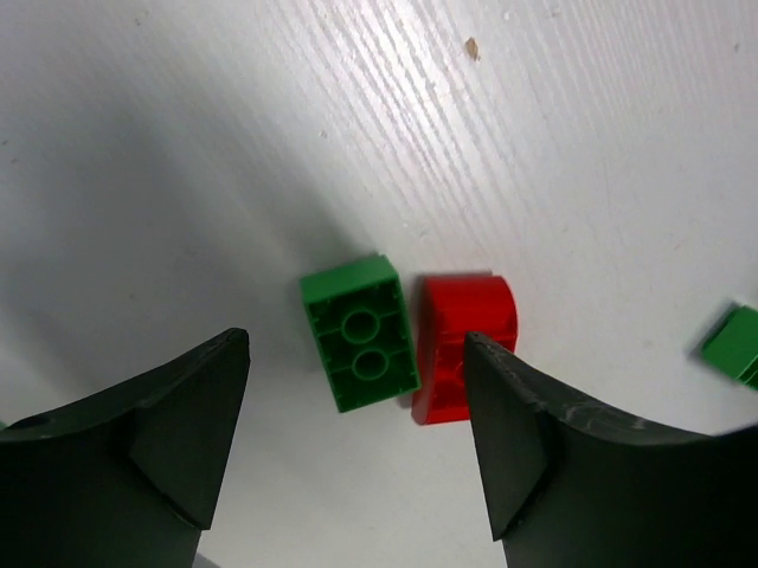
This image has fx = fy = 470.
the green brick at [353, 302]/the red lego at [458, 304] closer to jaws - The green brick
